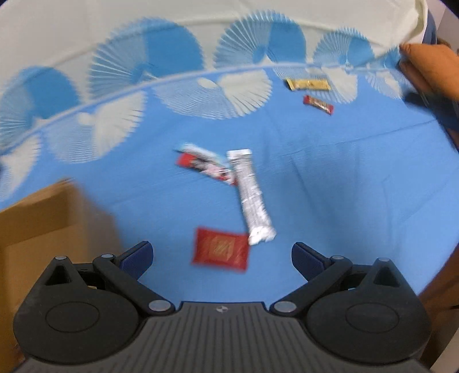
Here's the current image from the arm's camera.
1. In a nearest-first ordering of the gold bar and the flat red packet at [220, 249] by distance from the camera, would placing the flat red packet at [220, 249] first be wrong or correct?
correct
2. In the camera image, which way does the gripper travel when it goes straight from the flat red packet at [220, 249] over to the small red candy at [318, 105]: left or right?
right
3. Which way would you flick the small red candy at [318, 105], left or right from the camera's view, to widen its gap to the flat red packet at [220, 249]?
right
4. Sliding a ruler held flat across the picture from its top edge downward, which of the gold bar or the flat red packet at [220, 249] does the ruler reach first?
the gold bar
